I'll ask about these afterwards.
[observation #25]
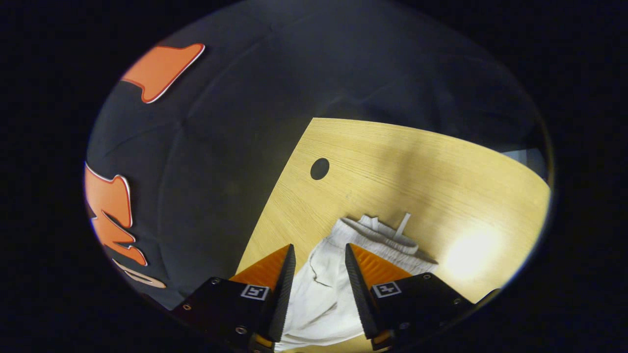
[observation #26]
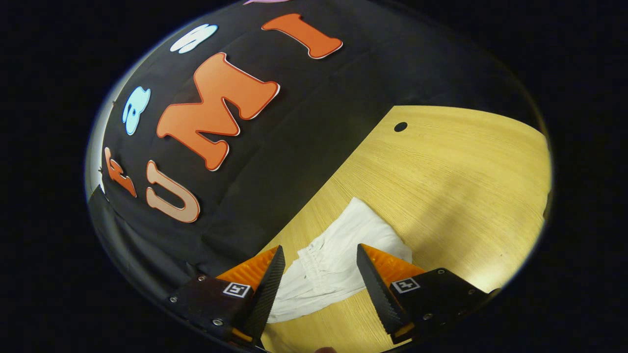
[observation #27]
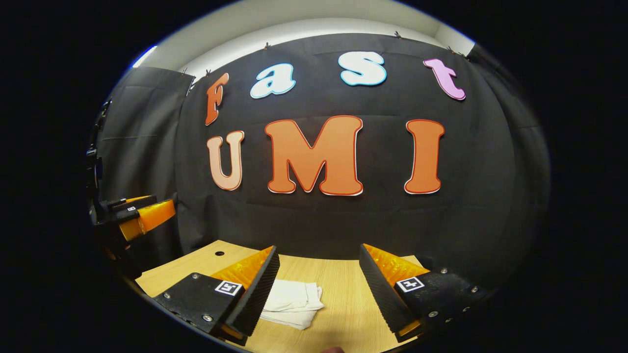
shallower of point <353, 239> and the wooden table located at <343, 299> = wooden table located at <343, 299>
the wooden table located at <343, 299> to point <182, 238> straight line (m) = 1.139
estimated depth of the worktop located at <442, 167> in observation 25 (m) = 0.150
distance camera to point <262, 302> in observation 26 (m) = 0.071
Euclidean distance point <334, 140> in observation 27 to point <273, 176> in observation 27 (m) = 0.284
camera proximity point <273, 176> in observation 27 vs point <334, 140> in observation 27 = point <334, 140> in observation 27
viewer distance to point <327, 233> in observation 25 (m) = 0.251
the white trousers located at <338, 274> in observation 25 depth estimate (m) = 0.211
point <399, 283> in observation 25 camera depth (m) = 0.062
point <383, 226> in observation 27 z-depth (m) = 0.537
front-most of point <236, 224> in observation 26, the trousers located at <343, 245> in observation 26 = trousers located at <343, 245> in observation 26
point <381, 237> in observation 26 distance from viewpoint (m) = 0.296
